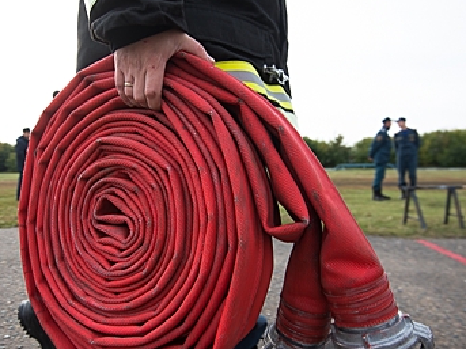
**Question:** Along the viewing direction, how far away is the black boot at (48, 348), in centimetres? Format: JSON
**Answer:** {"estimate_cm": 99.9}

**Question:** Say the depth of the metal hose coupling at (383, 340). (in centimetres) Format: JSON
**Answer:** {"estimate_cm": 69.2}

